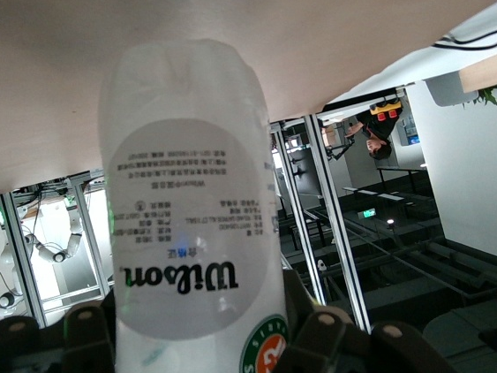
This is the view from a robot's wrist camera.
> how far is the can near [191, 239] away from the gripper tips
68 millimetres
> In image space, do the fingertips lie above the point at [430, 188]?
no
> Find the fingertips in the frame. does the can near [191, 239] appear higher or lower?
higher
